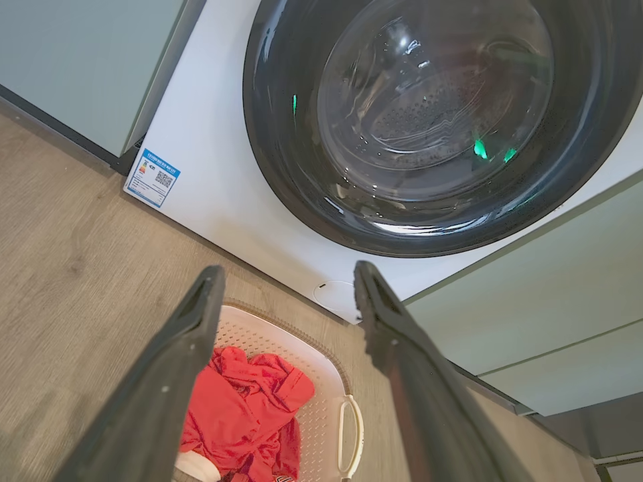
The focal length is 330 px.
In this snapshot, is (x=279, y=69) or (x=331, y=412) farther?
(x=331, y=412)

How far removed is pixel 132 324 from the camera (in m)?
0.507

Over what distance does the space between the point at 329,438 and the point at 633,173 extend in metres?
0.614

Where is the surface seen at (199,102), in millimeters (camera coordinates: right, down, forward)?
(-176, -200, 457)

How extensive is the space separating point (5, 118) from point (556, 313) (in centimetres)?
119.5

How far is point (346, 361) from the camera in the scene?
0.780 meters

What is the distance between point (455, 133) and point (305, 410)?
508mm

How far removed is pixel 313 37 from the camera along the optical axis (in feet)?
1.272

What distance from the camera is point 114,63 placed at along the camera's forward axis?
43.6cm

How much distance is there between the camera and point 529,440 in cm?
114.9

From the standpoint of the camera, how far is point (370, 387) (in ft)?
2.610

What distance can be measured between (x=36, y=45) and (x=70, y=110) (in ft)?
0.326

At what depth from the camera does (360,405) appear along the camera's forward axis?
738mm

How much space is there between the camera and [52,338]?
0.427 meters

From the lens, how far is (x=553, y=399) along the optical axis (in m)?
1.097

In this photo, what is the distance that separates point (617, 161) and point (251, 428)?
2.152 feet

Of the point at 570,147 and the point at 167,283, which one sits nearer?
the point at 570,147

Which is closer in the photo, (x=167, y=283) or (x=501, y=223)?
(x=501, y=223)

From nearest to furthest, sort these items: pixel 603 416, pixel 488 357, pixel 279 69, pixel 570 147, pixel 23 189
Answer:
pixel 279 69 → pixel 570 147 → pixel 23 189 → pixel 488 357 → pixel 603 416

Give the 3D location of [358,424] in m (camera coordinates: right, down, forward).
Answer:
(0.053, 0.272, 0.496)

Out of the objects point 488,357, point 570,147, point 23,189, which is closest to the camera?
point 570,147

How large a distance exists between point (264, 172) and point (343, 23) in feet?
0.729

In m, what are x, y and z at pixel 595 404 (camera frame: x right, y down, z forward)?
(0.888, 0.531, 1.100)
